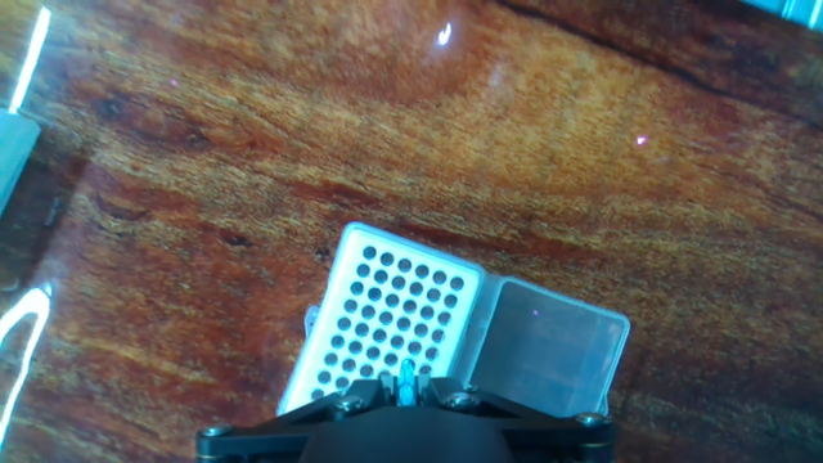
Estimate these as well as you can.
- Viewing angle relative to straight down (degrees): 3
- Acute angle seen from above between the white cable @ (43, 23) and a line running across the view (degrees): 74
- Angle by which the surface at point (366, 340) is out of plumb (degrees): 90
